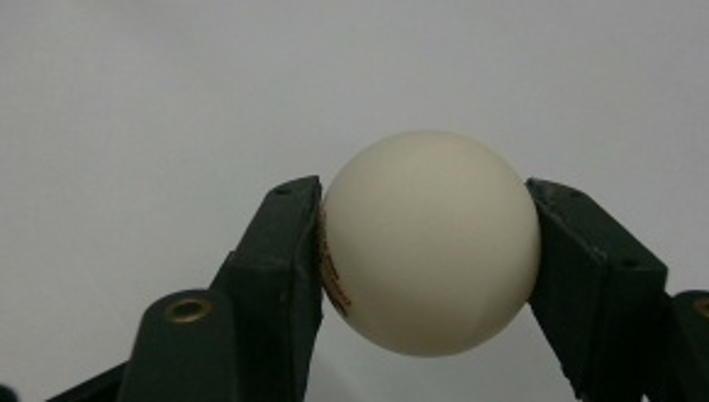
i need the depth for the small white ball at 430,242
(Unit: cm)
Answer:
It's roughly 7.1 cm from the lens.
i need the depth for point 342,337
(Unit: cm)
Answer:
It's roughly 16.1 cm from the lens.
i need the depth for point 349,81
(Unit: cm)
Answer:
It's roughly 21.4 cm from the lens.
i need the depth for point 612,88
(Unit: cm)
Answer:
It's roughly 22.7 cm from the lens.
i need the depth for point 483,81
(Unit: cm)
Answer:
It's roughly 22.1 cm from the lens.
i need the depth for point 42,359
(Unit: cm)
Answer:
It's roughly 15.0 cm from the lens.
